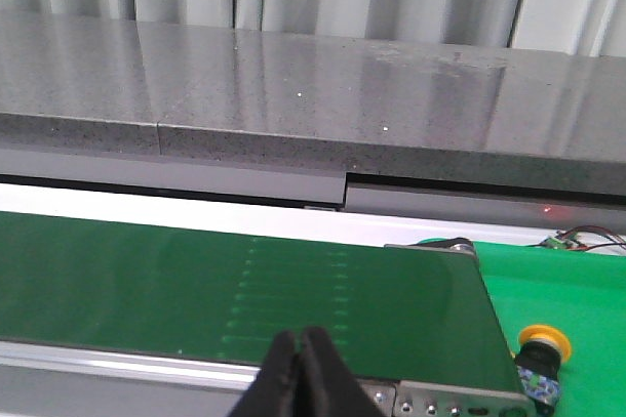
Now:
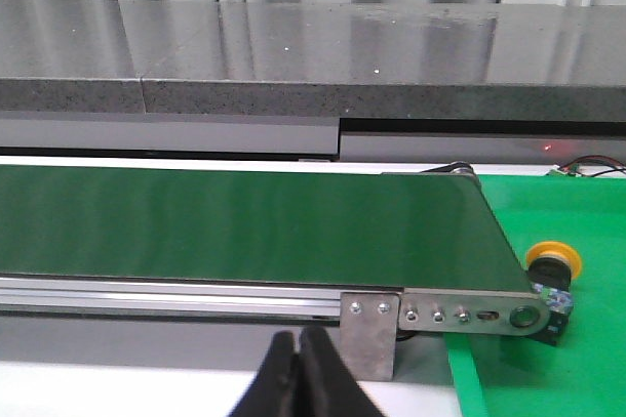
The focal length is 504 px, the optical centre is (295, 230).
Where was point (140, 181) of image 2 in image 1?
[153, 240]
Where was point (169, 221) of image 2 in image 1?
[180, 289]
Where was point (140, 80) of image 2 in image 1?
[156, 125]
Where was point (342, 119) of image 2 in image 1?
[349, 173]
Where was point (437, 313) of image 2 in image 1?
[431, 406]
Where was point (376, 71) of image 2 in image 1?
[384, 128]
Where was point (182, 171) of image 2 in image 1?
[193, 230]
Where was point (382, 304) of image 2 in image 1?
[378, 394]
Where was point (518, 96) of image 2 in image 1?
[521, 165]
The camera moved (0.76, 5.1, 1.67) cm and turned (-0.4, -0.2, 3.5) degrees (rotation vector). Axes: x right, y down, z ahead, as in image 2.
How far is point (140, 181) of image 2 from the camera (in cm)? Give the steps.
In image 1: (153, 240)
Lens distortion: small
Corrected for the turn = (153, 240) rotated by (0.4, 0.2, -3.5) degrees = (156, 245)
Parallax in y = 245 - 181 = 64 px
Pixels from centre = 245 - 230 = 15 px
Depth = (focal length * move down - pixels from centre * move ahead) / parallax = (504 * 5.1 - 15 * 1.67) / 64 = (2570.4 - 25.05) / 64 = 2545.35 / 64 = 39.8 cm
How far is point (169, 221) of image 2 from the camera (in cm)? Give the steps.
In image 1: (180, 289)
Lens distortion: small
Corrected for the turn = (180, 289) rotated by (0.4, 0.2, -3.5) degrees = (186, 292)
Parallax in y = 292 - 221 = 71 px
Pixels from centre = 292 - 230 = 62 px
Depth = (focal length * move down - pixels from centre * move ahead) / parallax = (504 * 5.1 - 62 * 1.67) / 71 = (2570.4 - 103.54) / 71 = 2466.86 / 71 = 34.7 cm
